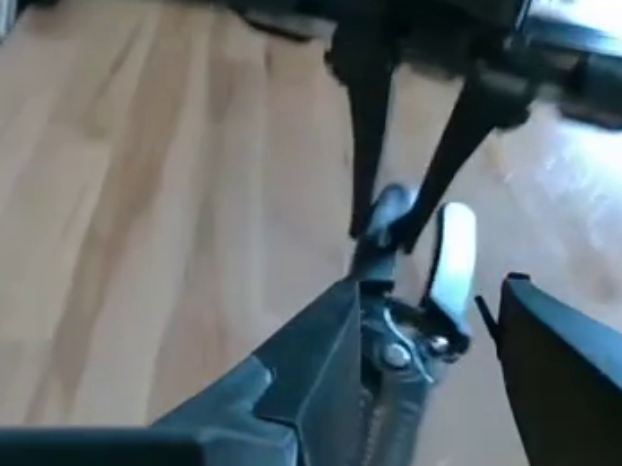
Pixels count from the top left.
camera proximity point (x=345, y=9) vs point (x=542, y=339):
Point (x=542, y=339)
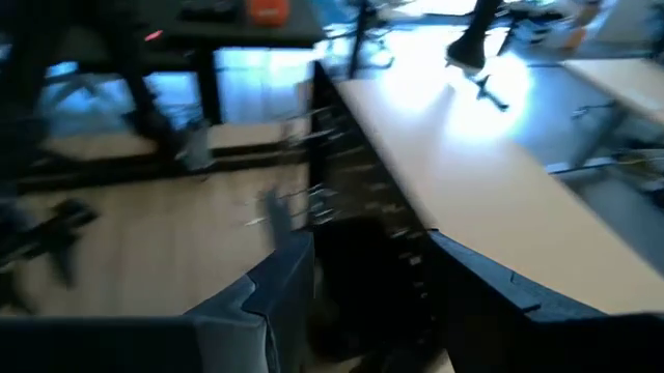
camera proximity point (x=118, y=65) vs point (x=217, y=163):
Point (x=118, y=65)
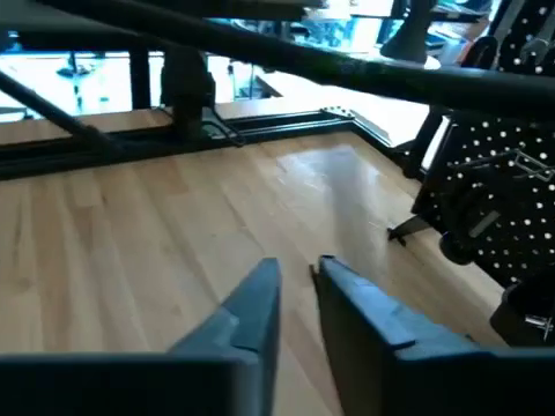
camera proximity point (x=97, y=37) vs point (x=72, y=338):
Point (x=72, y=338)
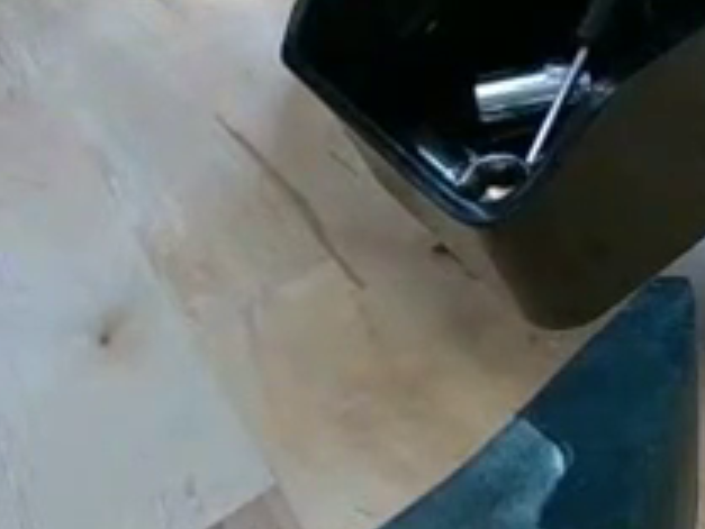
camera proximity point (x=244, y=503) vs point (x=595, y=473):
Point (x=595, y=473)
